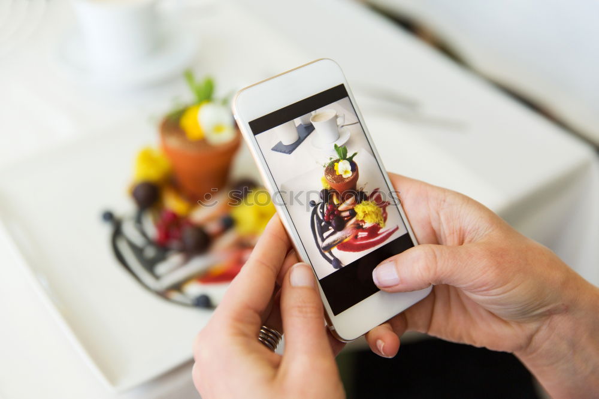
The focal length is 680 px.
Q: What's the span of the white smartphone seen at (328, 190) along its longest direction? Use cm.
A: Approx. 15.0 cm
Q: Edge to edge, how wide is the layered dessert seen at (200, 142)? Use cm.
A: Approx. 5.8 cm
Q: How far back from the lens is the white smartphone seen at (328, 190)? Use cm.
A: Approx. 38.5 cm
